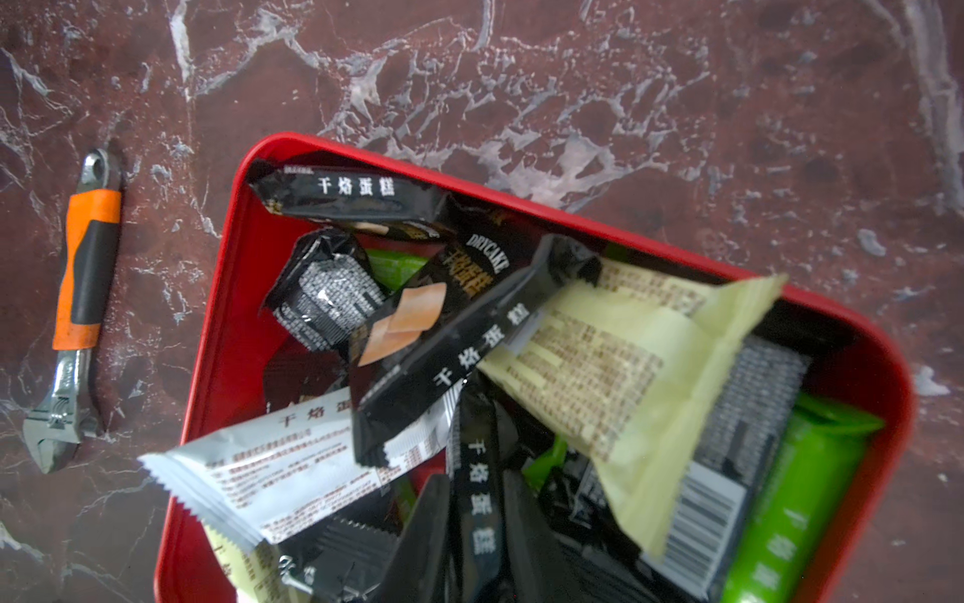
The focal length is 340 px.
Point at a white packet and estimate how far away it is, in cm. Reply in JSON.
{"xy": [292, 471], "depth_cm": 10.6}
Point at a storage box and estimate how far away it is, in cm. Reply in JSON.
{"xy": [219, 339], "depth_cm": 12.6}
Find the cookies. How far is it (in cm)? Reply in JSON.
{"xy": [616, 365], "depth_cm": 7.5}
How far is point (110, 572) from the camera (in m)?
0.231
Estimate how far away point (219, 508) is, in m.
0.100
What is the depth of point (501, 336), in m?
0.087
